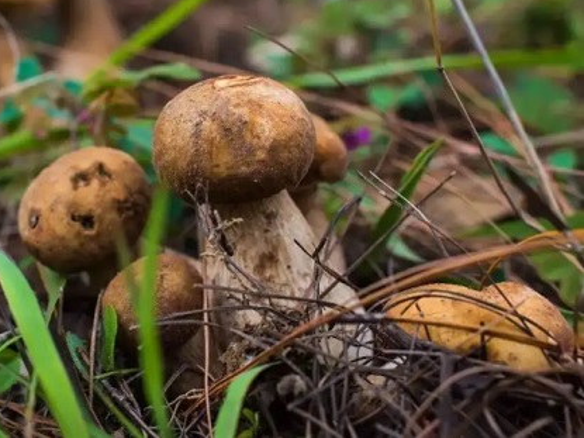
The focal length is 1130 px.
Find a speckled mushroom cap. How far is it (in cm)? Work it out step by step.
Position in the image: (234, 140)
Endpoints: (154, 147), (314, 131)
Span in pixels = √((314 - 154)² + (147 - 131)²) = 161 px
True span ≈ 4.1 cm
Depth = focal length · true span / span in pixels = 1130 · 4.1 / 161 = 28.8 cm
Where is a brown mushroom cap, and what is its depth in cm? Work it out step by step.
Position in the image: (484, 317)
Endpoints: (387, 304), (573, 337)
Span in pixels = √((573 - 387)² + (337 - 304)²) = 189 px
True span ≈ 4.5 cm
Depth = focal length · true span / span in pixels = 1130 · 4.5 / 189 = 26.9 cm
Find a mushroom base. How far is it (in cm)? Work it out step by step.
Position in the image: (266, 266)
Endpoints: (223, 204), (335, 355)
Span in pixels = √((335 - 223)² + (355 - 204)²) = 188 px
True span ≈ 5.2 cm
Depth = focal length · true span / span in pixels = 1130 · 5.2 / 188 = 31.3 cm
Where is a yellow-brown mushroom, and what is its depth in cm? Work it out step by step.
Position in the image: (246, 189)
Endpoints: (216, 79), (277, 307)
Span in pixels = √((277 - 216)² + (307 - 79)²) = 236 px
True span ≈ 6.1 cm
Depth = focal length · true span / span in pixels = 1130 · 6.1 / 236 = 29.2 cm
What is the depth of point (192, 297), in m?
0.307
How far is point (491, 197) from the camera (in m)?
0.397
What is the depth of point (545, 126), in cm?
48.0
